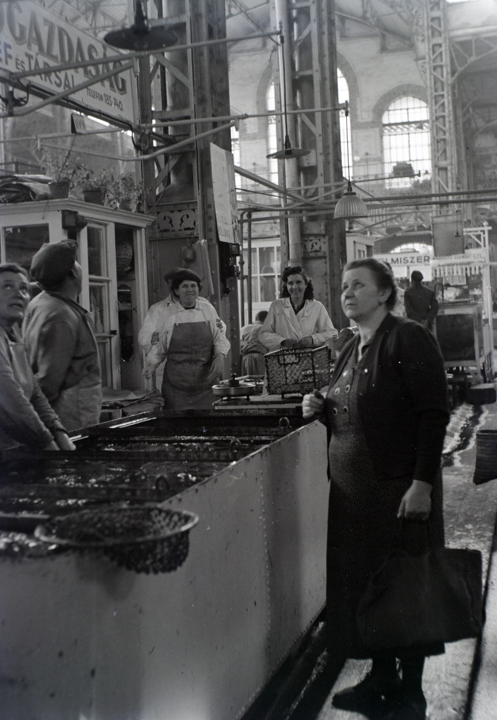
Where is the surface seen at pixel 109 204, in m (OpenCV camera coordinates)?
(-1.49, -1.66, 7.66)

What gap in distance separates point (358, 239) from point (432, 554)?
12.6 m

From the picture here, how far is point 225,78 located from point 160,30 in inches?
130

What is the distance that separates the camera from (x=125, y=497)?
215 cm

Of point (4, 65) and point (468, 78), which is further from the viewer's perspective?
point (468, 78)

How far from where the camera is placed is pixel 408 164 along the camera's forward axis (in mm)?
28960

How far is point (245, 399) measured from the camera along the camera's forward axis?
436 cm

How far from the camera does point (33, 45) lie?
5.55 meters

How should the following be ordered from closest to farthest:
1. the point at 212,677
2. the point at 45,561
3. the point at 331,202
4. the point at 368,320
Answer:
the point at 45,561, the point at 212,677, the point at 368,320, the point at 331,202

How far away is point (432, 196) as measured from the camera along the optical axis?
10534 millimetres

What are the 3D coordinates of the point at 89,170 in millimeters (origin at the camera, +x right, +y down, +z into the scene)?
(-1695, -2013, 7609)

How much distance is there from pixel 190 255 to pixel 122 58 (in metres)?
2.47

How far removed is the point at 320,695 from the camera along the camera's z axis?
121 inches

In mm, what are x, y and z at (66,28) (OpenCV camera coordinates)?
(-1530, -2794, 6031)

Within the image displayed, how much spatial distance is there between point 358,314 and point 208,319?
9.04ft

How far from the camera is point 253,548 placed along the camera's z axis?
2705mm

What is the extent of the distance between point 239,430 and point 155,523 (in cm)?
173

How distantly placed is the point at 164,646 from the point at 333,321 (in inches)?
410

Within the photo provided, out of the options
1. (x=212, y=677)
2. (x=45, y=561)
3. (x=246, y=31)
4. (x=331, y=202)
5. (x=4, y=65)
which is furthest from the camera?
(x=246, y=31)

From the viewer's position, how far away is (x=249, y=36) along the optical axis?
17.7 ft

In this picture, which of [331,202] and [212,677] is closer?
[212,677]

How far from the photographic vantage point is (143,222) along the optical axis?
7801 mm

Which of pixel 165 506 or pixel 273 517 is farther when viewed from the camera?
pixel 273 517
